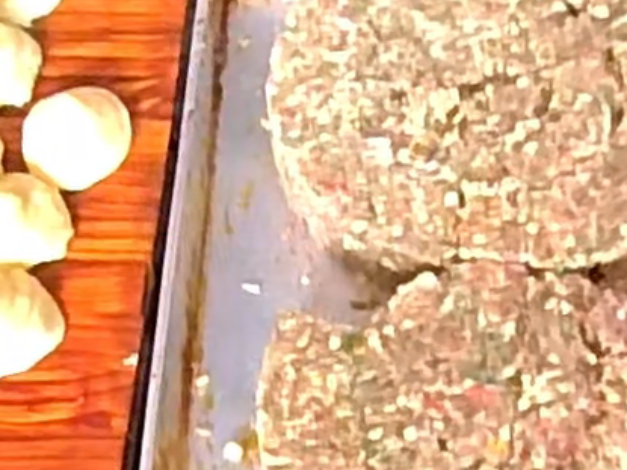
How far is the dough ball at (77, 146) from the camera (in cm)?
75.5
